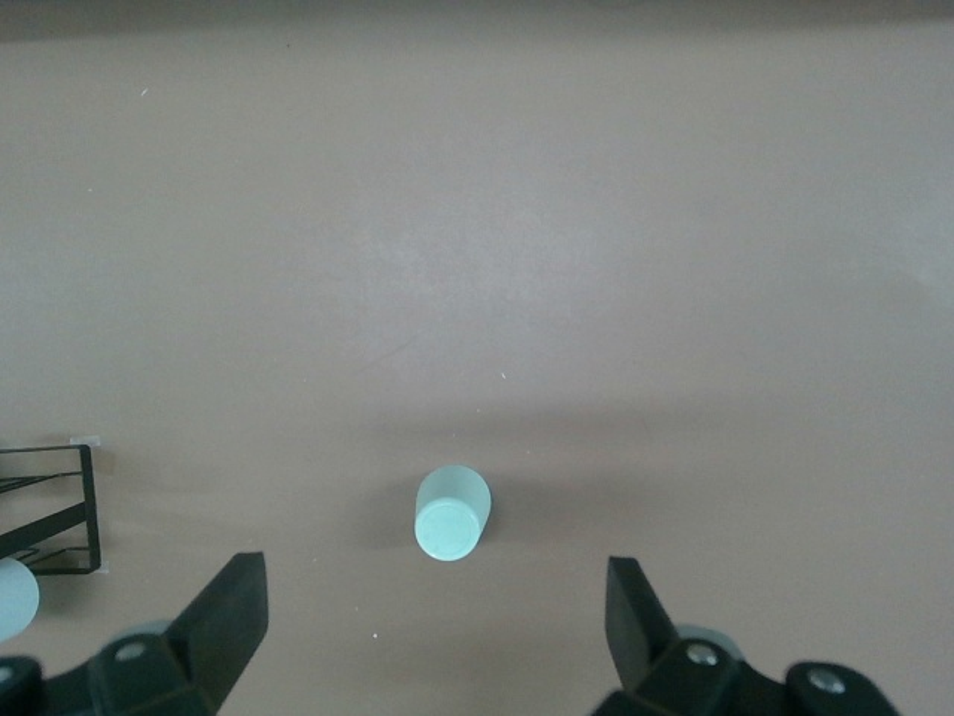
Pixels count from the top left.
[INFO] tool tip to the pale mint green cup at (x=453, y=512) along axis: 32.6 cm
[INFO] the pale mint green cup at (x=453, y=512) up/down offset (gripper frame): down by 11.0 cm
